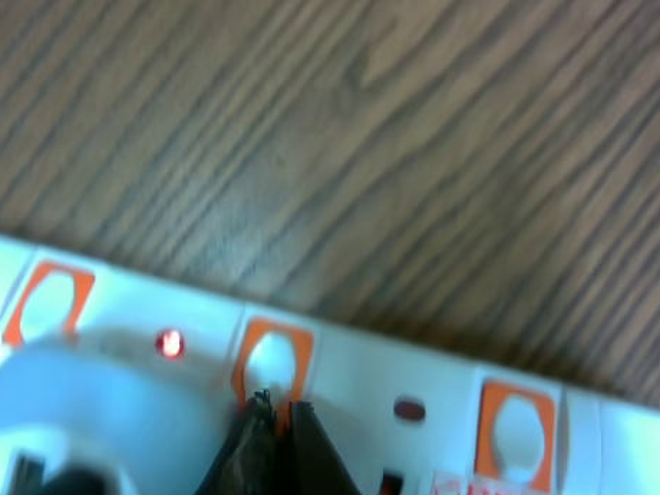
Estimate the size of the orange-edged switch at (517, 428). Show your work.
Actual span ≈ 2.0 cm
Edge pixels: (512, 484), (522, 387)
Apparent span = √((522 - 512)² + (484 - 387)²) = 98 px
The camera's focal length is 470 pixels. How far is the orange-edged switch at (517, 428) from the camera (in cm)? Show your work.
Depth = focal length × actual span / apparent span = 470 × 2.0 / 98 = 9.6 cm
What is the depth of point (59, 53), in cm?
13.8
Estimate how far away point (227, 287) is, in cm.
12.9
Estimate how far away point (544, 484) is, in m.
0.094
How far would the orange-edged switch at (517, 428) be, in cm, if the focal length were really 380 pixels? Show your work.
Depth = focal length × actual span / apparent span = 380 × 2.0 / 98 = 7.8 cm
